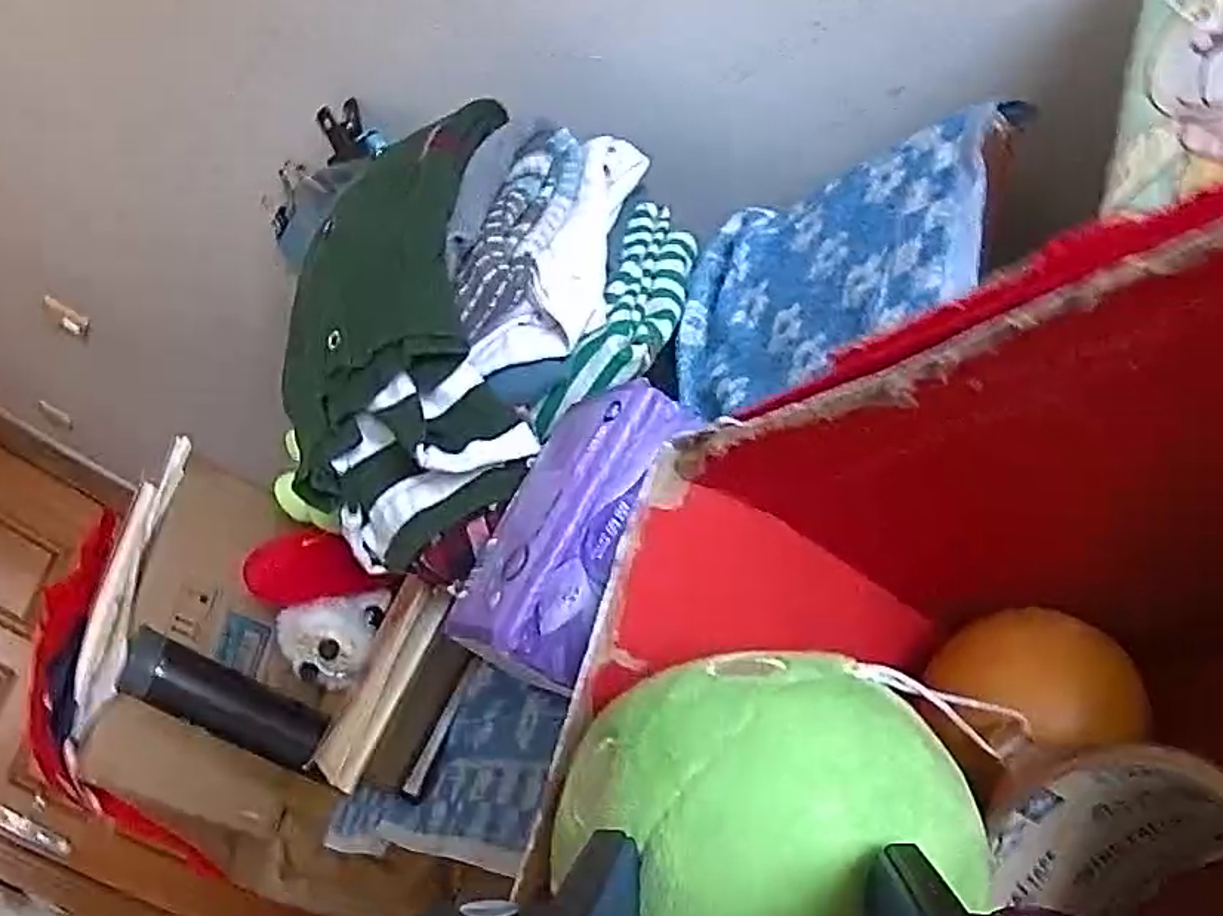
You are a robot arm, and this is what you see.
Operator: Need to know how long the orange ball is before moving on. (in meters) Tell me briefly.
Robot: Approximately 0.048 m.
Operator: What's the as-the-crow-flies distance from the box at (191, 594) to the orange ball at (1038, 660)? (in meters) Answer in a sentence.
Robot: That's roughly 1.009 m.
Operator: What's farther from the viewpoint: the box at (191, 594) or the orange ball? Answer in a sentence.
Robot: The box is farther.
